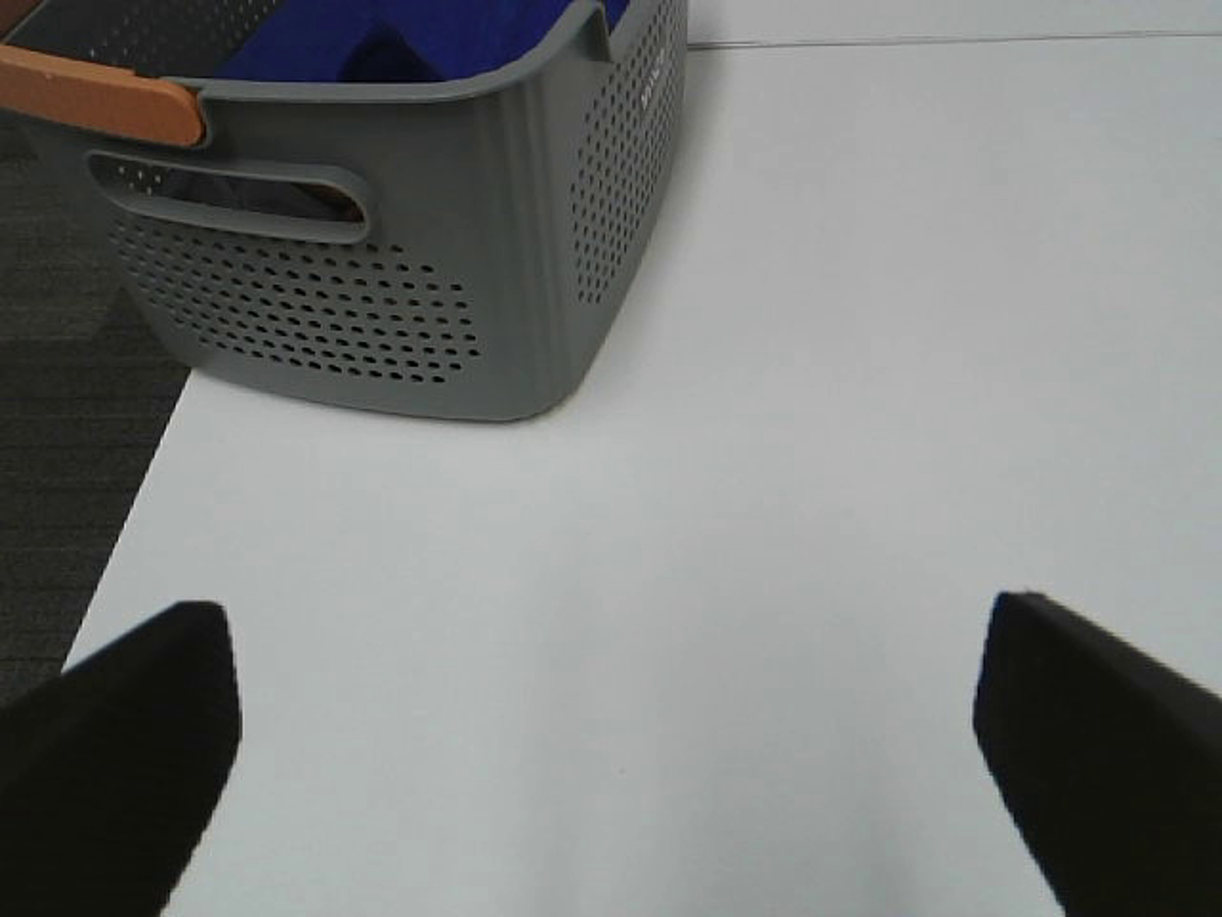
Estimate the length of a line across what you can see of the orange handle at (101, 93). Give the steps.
Physical span ≈ 2.5 cm
Opposite edges: (94, 131), (107, 65)
Apparent span = √((107 − 94)² + (131 − 65)²) = 67 px
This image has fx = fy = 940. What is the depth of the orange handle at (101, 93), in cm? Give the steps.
Distance from the camera = focal length × physical span / apparent span = 940 × 2.5 / 67 = 35.1 cm
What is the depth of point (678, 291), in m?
0.53
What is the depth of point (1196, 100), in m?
0.62
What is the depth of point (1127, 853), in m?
0.09
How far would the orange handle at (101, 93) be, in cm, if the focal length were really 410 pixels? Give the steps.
Distance from the camera = focal length × physical span / apparent span = 410 × 2.5 / 67 = 15.3 cm
